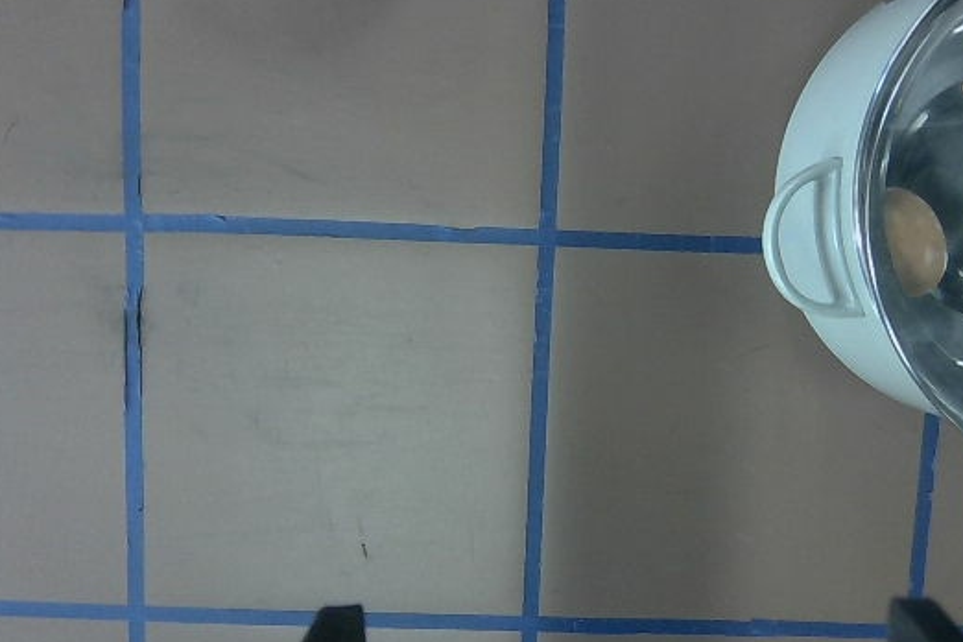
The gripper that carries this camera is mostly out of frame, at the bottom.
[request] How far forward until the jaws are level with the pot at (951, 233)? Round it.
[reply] about 32 cm
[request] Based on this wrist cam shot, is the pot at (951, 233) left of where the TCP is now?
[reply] no
